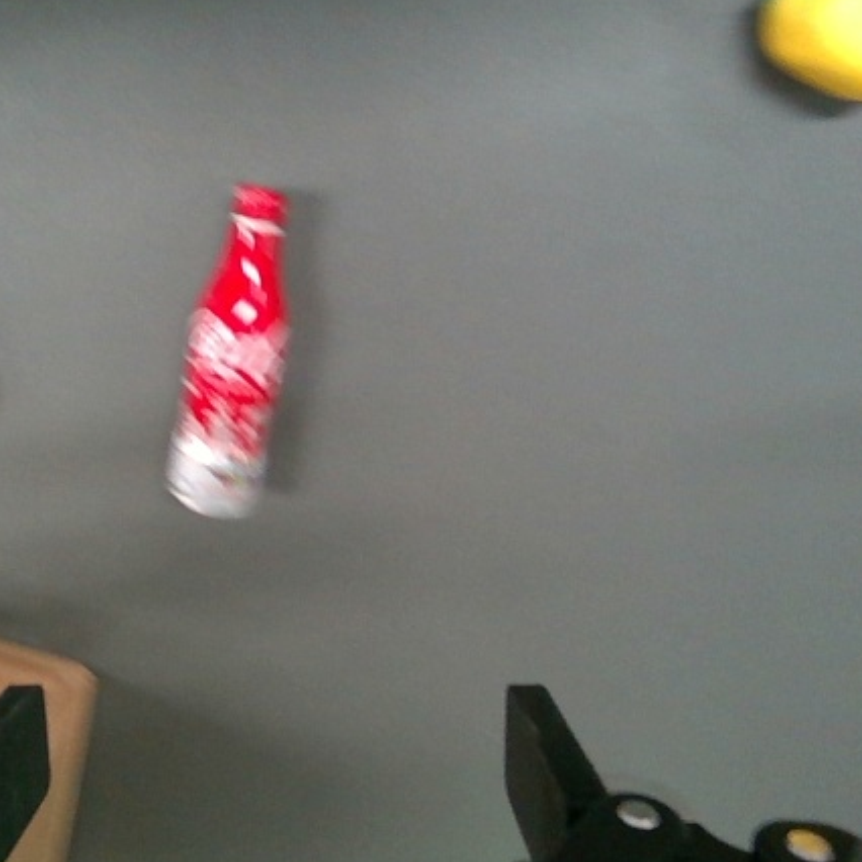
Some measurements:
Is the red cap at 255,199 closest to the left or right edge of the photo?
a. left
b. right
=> a
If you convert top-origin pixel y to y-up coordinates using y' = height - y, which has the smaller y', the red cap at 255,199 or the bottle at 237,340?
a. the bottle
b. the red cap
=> a
